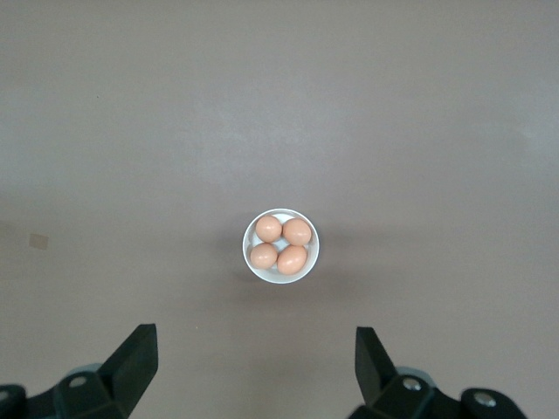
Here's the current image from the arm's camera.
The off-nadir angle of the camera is 5 degrees.
